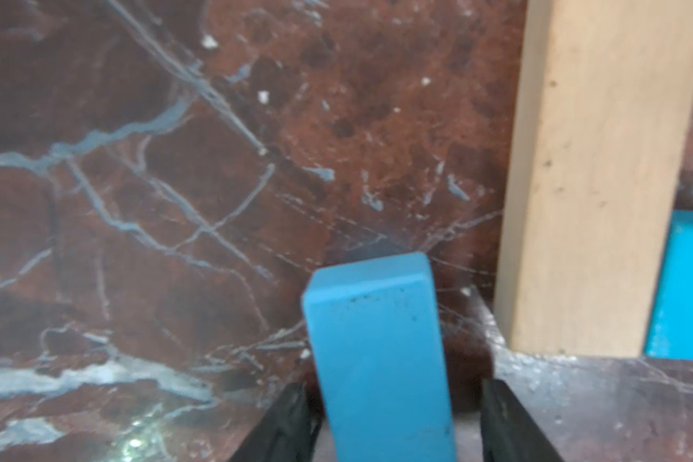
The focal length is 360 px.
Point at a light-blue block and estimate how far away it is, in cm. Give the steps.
Pixel: (370, 301)
Opposite edges: (325, 404), (447, 383)
Size in pixels = √((447 - 325)² + (404 - 383)²) = 124 px
Real size ≈ 2.9 cm
Distance from the camera = focal length × real size / size in pixels = 360 × 2.9 / 124 = 8.4 cm
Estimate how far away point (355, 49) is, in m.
0.080
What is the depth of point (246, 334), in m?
0.094
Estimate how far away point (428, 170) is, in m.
0.086
